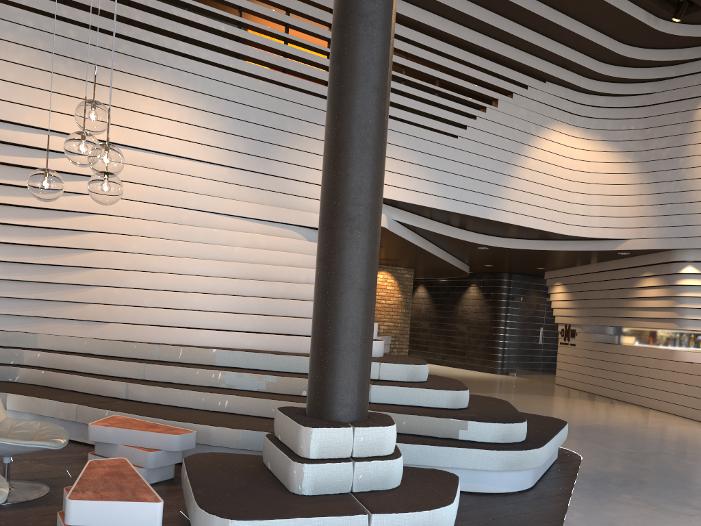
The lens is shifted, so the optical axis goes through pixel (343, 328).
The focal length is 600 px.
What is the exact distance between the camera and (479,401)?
6022 millimetres

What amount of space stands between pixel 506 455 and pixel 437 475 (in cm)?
107

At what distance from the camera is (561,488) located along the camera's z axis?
5.04m

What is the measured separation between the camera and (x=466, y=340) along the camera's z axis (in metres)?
16.9

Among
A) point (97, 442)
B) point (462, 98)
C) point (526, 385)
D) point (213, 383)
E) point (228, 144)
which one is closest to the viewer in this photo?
point (97, 442)

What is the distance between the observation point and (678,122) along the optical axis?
951 cm

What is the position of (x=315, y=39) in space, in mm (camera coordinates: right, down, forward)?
(-462, -4720, 9864)

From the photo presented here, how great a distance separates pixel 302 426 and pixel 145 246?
3.72m

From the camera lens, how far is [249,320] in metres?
6.11

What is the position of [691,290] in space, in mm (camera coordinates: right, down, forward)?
(5630, -609, 9775)

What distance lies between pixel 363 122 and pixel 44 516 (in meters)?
2.99

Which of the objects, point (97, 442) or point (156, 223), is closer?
point (97, 442)

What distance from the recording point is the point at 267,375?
5.53 m

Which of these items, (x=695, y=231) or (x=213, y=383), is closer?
(x=213, y=383)

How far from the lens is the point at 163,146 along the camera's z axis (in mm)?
6327

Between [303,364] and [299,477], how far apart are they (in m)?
2.52

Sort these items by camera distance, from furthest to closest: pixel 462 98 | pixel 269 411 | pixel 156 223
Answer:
pixel 462 98, pixel 156 223, pixel 269 411

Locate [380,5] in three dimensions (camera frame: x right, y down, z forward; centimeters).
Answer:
(21, -184, 344)

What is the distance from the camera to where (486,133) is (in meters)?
8.88

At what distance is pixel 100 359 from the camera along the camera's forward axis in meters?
5.97

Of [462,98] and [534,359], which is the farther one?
[534,359]

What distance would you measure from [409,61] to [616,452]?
556 centimetres

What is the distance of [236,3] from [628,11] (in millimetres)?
5470
